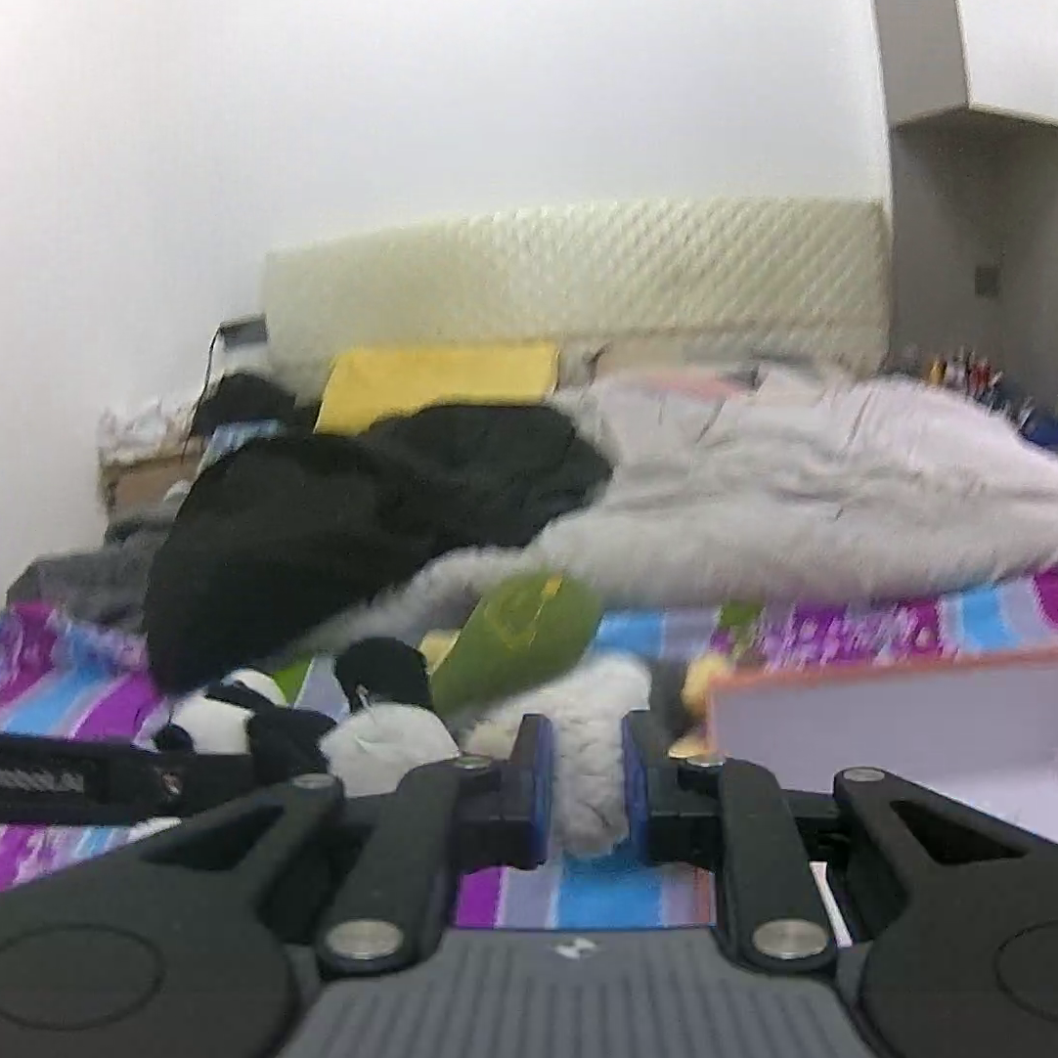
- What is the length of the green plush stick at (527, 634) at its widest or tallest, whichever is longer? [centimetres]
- 13.0 cm
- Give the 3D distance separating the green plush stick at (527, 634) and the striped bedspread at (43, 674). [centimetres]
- 72.4 cm
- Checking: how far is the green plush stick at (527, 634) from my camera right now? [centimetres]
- 54.3 cm
